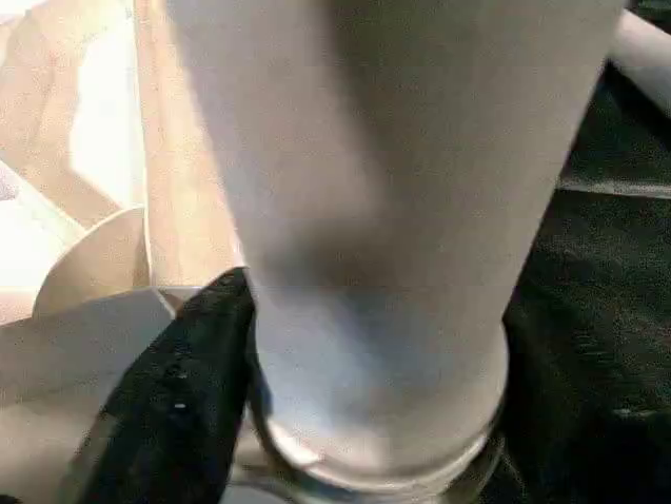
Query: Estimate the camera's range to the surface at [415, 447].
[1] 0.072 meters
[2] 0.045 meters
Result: 1
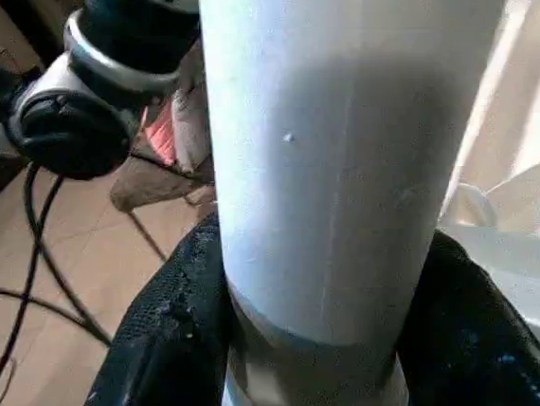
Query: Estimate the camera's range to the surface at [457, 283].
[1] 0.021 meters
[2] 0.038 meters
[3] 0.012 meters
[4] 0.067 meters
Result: 4
